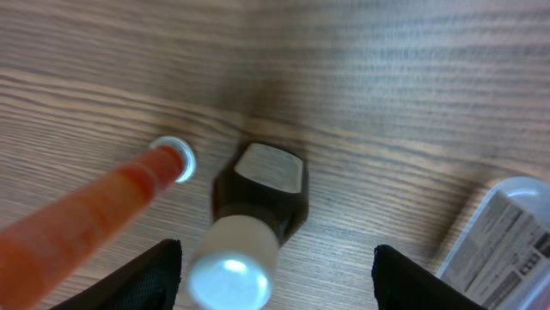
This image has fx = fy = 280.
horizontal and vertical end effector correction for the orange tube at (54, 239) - Left by 78 mm, up by 2 mm
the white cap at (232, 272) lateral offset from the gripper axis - Left by 13 mm
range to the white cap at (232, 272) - 87 mm
